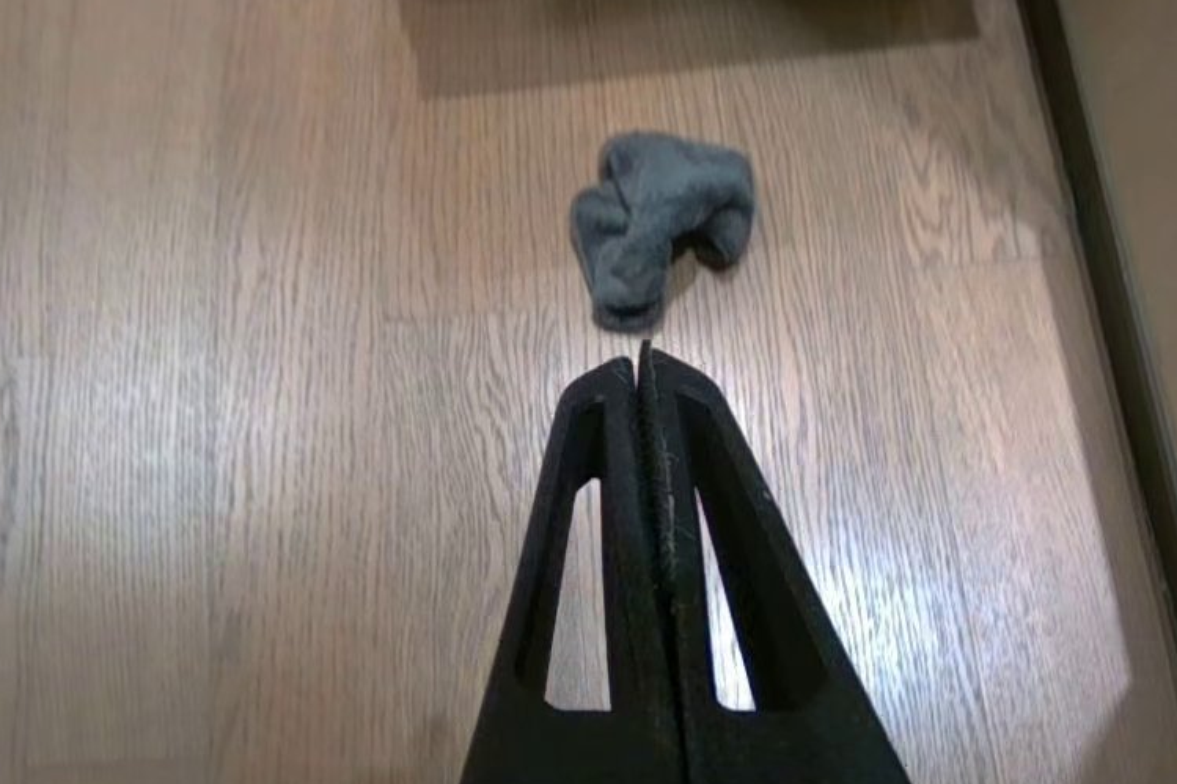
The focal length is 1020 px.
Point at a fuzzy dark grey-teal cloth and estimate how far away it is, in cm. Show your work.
Position in the image: (668, 205)
Endpoints: (571, 231), (750, 231)
Apparent size = 750 − 571 = 179 px
True size ≈ 12.8 cm
Distance = focal length × true size / apparent size = 1020 × 12.8 / 179 = 72.9 cm
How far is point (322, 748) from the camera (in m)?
0.663
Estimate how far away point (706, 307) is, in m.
0.730
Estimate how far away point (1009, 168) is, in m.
0.750
